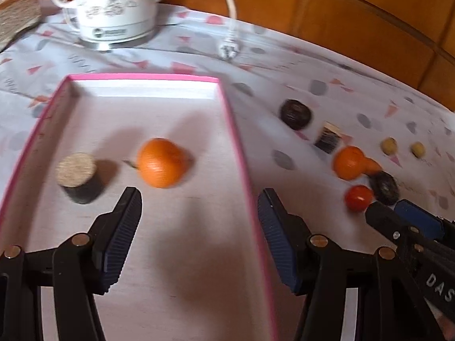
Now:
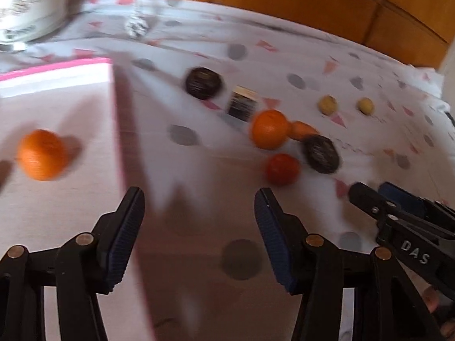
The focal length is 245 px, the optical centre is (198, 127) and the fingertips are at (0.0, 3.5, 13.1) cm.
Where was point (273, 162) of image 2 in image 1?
[354, 192]
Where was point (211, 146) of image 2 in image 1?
[305, 173]
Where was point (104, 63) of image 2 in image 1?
[213, 82]
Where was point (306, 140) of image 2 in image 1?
[376, 175]
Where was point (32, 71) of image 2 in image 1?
[136, 76]
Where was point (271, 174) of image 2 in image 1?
[352, 202]
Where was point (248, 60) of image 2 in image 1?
[326, 96]
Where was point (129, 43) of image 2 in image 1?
[224, 65]
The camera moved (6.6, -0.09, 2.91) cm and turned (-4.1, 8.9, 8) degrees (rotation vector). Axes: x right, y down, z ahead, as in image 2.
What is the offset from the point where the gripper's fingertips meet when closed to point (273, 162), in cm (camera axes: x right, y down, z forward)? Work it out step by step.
Match in image 1: (354, 192)
Lens distortion: too large to triangulate
Estimated depth ≈ 20.0 cm
Right of the camera ≈ 6.4 cm
Down from the camera ≈ 3.0 cm
Offset = (right, down, depth) - fingertips = (6.4, 3.0, 20.0) - (0.0, 3.5, 13.1) = (6.4, -0.5, 6.9) cm
Between the fingers? no
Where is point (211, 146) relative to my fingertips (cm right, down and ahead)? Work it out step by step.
Match in image 1: (305, 173)
Lens distortion: too large to triangulate
Estimated depth ≈ 22.4 cm
Right of the camera = (x - centre x) * depth / focal length = (211 - 198) * 22.4 / 245 = 1.2 cm
Down from the camera = (y - centre y) * depth / focal length = (146 - 127) * 22.4 / 245 = 1.7 cm
Offset = (right, down, depth) - fingertips = (1.2, 1.7, 22.4) - (0.0, 3.5, 13.1) = (1.2, -1.8, 9.3) cm
Between the fingers? no
